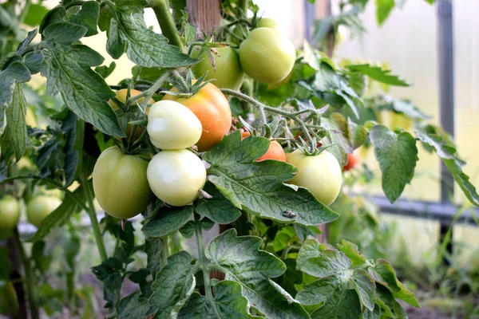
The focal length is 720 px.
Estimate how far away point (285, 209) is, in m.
0.65
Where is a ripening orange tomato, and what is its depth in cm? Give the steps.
Location: (208, 114)
Edge pixels: (198, 91), (219, 142)
Span in the image = √((219 - 198)² + (142 - 91)²) = 55 px
Real span ≈ 5.1 cm
Distance = focal length · real span / span in the image = 720 · 5.1 / 55 = 66.8 cm
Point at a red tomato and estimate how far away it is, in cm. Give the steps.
Location: (271, 151)
Edge pixels: (241, 135), (285, 159)
Span in the image = √((285 - 241)² + (159 - 135)²) = 50 px
Real span ≈ 4.9 cm
Distance = focal length · real span / span in the image = 720 · 4.9 / 50 = 70.6 cm
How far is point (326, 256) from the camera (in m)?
0.73
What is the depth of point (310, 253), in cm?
74.2
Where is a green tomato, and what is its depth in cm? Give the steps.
Location: (121, 183)
Edge pixels: (109, 147), (132, 216)
Span in the image = √((132 - 109)² + (216 - 147)²) = 73 px
Real span ≈ 6.6 cm
Distance = focal length · real span / span in the image = 720 · 6.6 / 73 = 65.1 cm
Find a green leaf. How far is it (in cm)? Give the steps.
Location: (262, 182)
Edge pixels: (211, 150), (327, 222)
Span in the image = √((327 - 211)² + (222 - 150)²) = 137 px
Real span ≈ 12.6 cm
Distance = focal length · real span / span in the image = 720 · 12.6 / 137 = 66.2 cm
